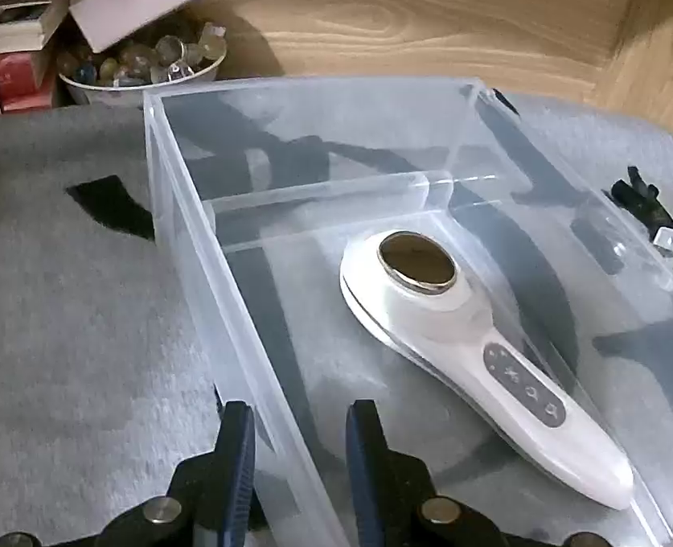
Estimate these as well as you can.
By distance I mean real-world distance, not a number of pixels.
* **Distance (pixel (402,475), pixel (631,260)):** 14.1 cm.
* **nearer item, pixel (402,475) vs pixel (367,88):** Pixel (402,475).
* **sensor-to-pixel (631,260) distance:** 17.2 cm.
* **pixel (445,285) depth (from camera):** 16.8 cm.
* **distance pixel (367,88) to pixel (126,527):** 18.1 cm.
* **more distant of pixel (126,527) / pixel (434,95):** Pixel (434,95).
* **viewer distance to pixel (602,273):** 18.6 cm.
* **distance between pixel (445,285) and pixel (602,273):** 7.7 cm.
